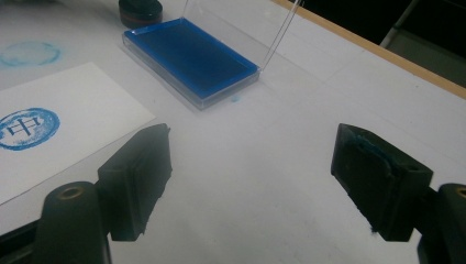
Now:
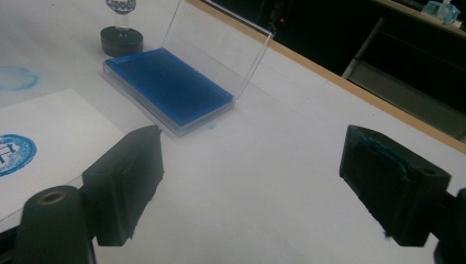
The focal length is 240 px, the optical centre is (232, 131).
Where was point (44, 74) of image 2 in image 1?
[66, 48]
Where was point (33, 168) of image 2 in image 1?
[57, 141]
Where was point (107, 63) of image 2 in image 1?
[126, 35]
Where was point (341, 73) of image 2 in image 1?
[379, 41]
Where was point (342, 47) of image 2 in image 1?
[380, 15]
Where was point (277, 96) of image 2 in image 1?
[306, 67]
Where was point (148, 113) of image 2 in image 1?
[169, 86]
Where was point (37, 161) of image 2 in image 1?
[61, 134]
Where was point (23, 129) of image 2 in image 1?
[47, 103]
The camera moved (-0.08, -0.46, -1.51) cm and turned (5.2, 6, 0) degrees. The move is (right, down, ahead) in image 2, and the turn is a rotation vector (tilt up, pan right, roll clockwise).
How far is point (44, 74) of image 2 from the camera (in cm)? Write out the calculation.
In image 1: (66, 48)
Lens distortion: small
Without the rotation = (66, 48) rotated by (-5.2, -6, 0) degrees = (31, 66)
Shift in x = 31 - 44 = -13 px
Pixels from centre = 31 - 232 = -201 px
Depth = (focal length × move right - pixels from centre × move ahead) / shift = (240 × (-0.08) - (-201) × (-1.51)) / (-13) = (-19.2 - 303.51) / (-13) = -322.71 / (-13) = 24.8 cm
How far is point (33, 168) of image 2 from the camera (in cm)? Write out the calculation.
In image 1: (57, 141)
Lens distortion: small
Without the rotation = (57, 141) rotated by (-5.2, -6, 0) degrees = (13, 165)
Shift in x = 13 - 33 = -20 px
Pixels from centre = 13 - 232 = -219 px
Depth = (focal length × move right - pixels from centre × move ahead) / shift = (240 × (-0.08) - (-219) × (-1.51)) / (-20) = (-19.2 - 330.69) / (-20) = -349.89 / (-20) = 17.5 cm
